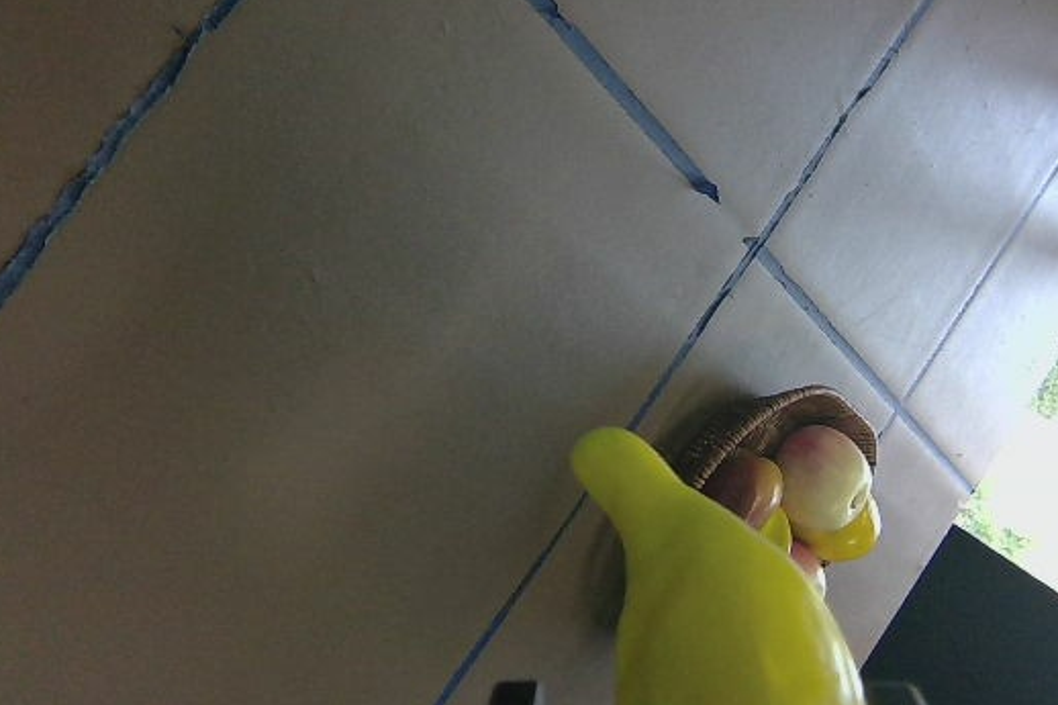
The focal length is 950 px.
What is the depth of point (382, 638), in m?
0.553
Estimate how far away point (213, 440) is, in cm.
42.0
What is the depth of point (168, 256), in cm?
37.2
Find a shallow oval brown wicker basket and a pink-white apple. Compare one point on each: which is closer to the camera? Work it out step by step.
Shallow oval brown wicker basket: pixel (758, 421), depth ≈ 67.3 cm
Pink-white apple: pixel (824, 462), depth ≈ 75.5 cm
Comparison: 67.3 < 75.5
Answer: shallow oval brown wicker basket
